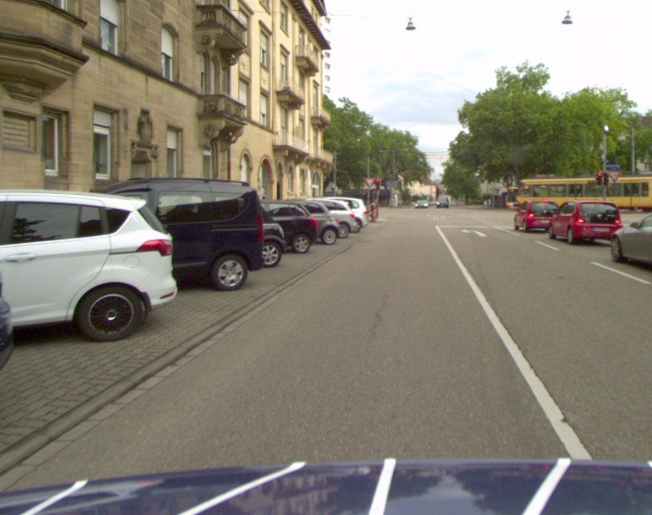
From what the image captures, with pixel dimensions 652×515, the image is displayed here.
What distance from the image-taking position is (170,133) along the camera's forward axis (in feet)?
64.4

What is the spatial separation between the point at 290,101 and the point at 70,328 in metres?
29.4

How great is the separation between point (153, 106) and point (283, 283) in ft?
35.1

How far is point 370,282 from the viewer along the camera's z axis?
415 inches

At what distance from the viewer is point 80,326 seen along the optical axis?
5648 mm

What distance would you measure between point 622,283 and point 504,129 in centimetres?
6210

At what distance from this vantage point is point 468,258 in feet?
45.4

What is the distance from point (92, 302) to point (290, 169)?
30401mm

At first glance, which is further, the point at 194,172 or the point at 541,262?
the point at 194,172

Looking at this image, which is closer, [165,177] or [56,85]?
[56,85]

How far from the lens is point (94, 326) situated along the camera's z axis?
18.9 ft

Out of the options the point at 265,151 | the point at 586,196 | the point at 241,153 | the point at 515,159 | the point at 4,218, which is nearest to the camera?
the point at 4,218

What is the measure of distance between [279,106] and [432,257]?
21.6 meters

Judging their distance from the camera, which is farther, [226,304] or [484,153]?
[484,153]

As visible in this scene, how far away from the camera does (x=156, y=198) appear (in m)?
8.24

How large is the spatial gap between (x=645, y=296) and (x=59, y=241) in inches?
324

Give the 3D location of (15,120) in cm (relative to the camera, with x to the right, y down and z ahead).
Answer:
(-697, -319, 1252)

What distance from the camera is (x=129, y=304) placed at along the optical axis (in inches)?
252

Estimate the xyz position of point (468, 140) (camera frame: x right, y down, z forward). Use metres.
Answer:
(21.40, -17.20, 72.73)

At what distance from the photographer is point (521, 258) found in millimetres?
13460

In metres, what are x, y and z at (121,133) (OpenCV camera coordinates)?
(-6.11, -3.83, 16.34)

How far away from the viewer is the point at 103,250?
585 centimetres

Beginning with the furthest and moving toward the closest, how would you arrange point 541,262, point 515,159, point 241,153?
point 515,159, point 241,153, point 541,262
